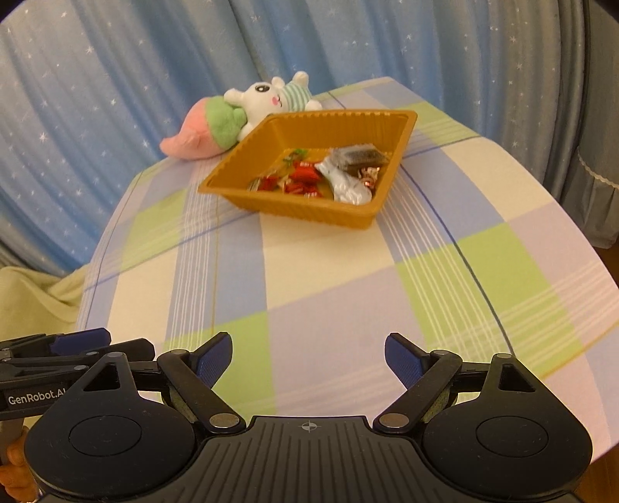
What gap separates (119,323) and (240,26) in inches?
28.97

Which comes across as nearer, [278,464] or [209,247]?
[278,464]

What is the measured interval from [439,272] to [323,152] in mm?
298

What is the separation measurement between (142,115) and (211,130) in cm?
37.5

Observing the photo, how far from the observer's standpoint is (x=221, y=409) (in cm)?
6.2

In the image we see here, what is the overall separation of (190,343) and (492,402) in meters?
0.33

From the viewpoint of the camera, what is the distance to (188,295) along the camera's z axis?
0.37 m

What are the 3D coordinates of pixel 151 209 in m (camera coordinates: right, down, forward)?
(-0.350, -0.131, 0.567)

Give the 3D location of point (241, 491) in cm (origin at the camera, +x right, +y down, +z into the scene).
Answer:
(-1.1, 3.7, 3.7)

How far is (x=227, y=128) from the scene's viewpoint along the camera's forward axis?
53.1cm

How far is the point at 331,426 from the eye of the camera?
0.182 ft

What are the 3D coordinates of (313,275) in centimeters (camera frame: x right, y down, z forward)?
(0.5, 0.8, 32.9)

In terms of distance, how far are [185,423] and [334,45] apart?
855 mm

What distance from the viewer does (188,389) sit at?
0.229 feet

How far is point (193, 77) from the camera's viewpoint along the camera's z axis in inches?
26.90

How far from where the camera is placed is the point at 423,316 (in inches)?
10.18

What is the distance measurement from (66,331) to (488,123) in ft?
6.67

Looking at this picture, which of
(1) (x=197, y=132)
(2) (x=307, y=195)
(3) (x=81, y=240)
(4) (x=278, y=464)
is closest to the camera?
(4) (x=278, y=464)

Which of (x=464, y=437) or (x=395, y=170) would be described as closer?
(x=464, y=437)

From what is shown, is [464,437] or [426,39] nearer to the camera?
[464,437]

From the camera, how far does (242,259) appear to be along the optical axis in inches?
14.99

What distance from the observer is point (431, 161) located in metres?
0.38

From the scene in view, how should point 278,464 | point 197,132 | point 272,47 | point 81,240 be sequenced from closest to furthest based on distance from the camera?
point 278,464 → point 197,132 → point 272,47 → point 81,240
